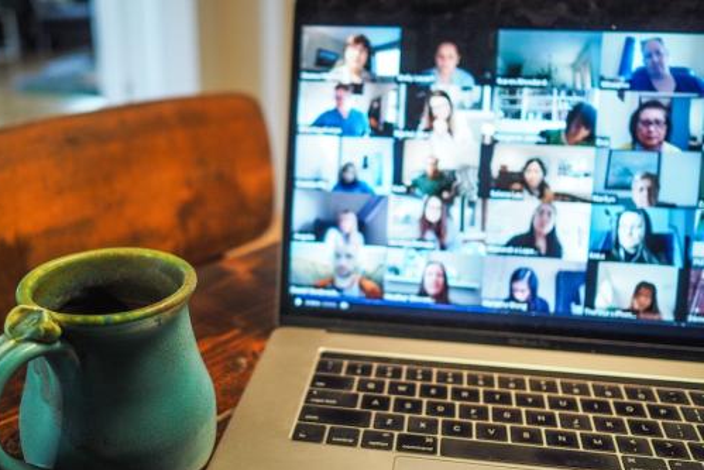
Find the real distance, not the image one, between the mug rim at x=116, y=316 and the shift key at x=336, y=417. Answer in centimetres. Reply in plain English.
Close to 15.7 centimeters.

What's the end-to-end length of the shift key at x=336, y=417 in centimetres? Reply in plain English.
close to 3.8 centimeters

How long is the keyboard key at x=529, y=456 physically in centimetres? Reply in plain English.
It's 9.1 centimeters long.

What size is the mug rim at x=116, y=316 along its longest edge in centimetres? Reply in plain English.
My estimate is 8.4 centimeters.

